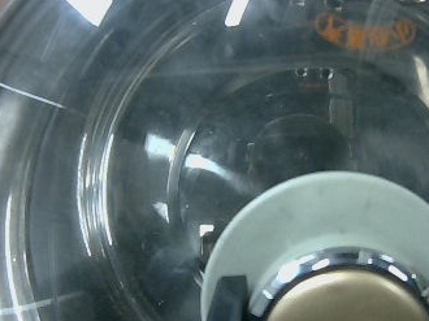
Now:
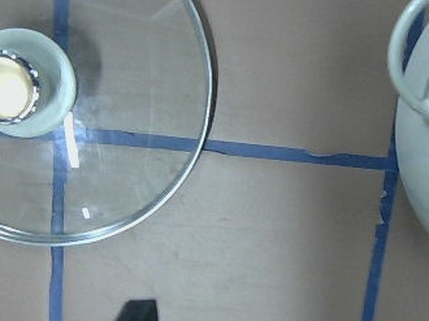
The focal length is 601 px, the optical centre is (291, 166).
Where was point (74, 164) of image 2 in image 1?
out of view
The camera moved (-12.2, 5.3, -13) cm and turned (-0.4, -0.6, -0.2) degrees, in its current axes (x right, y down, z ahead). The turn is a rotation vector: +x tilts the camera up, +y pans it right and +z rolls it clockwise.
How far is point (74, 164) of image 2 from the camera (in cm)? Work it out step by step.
Match in image 1: out of view, so can't triangulate
Depth by eye ~ 46.7 cm
